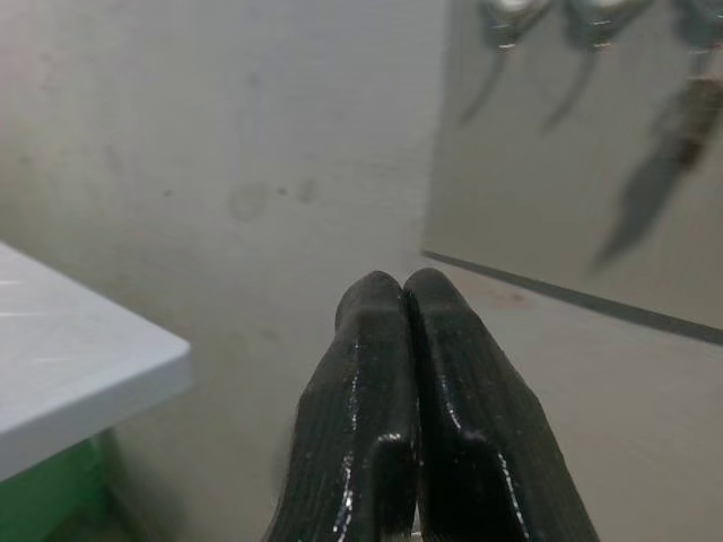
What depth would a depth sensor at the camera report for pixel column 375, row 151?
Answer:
15.0 inches
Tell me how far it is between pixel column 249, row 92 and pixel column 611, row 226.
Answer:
13.9 inches
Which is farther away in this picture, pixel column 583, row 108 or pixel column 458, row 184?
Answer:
Pixel column 458, row 184
